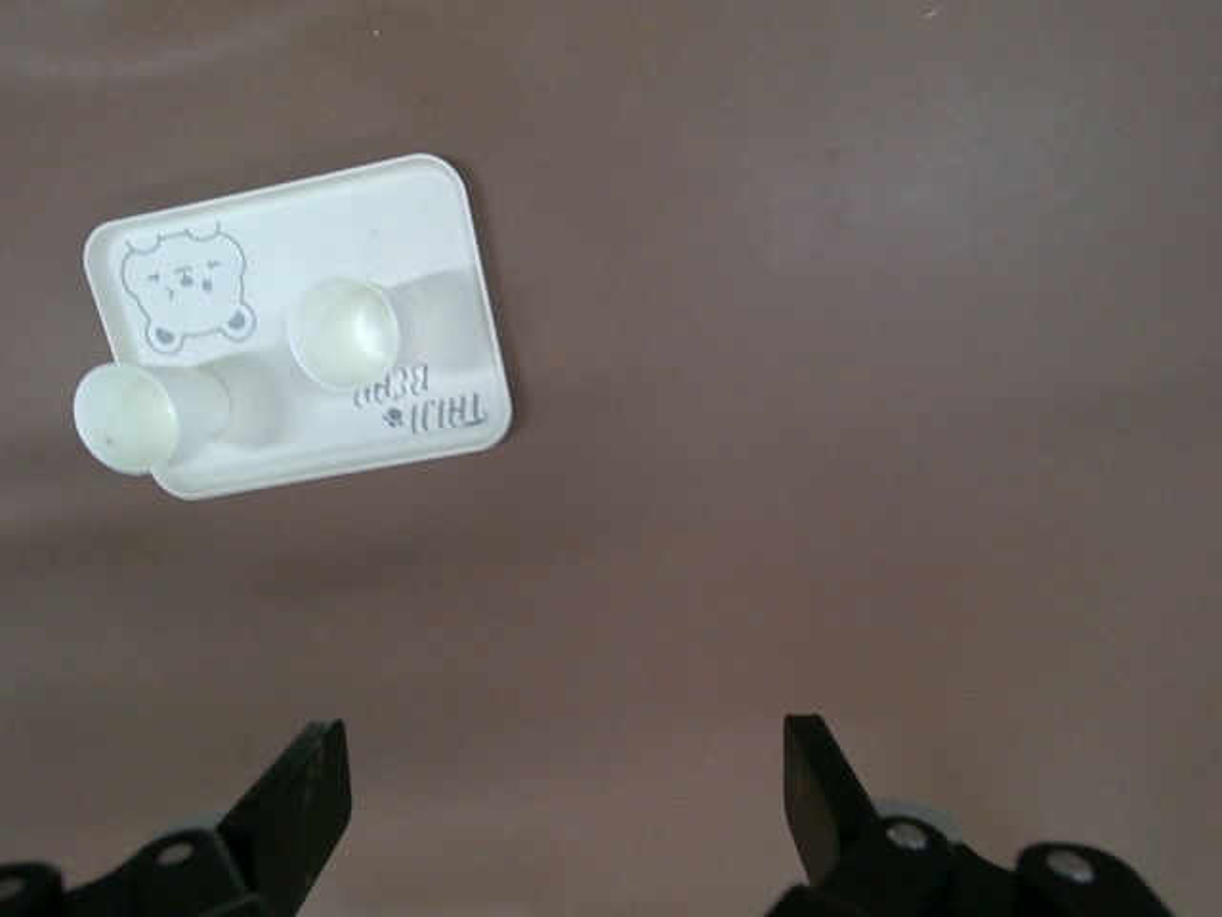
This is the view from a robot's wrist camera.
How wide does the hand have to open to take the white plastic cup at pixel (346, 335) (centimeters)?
~7.7 cm
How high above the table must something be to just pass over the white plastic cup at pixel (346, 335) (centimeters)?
~6.8 cm
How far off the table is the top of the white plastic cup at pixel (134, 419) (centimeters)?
~9.6 cm
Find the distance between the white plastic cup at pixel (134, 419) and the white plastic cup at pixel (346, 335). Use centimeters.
~15.9 cm
